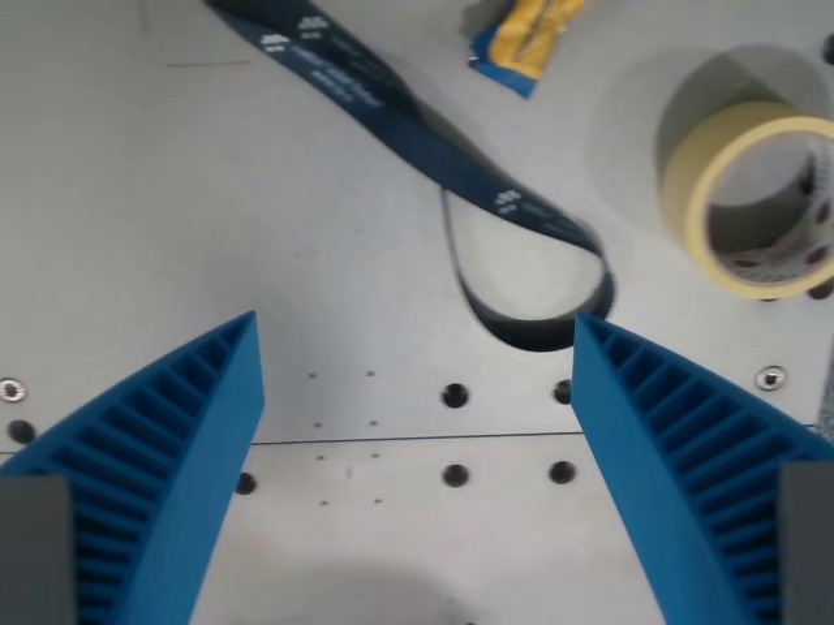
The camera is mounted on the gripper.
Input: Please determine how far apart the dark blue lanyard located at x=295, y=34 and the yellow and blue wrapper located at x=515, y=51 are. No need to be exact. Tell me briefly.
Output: Straight line: 4 inches.
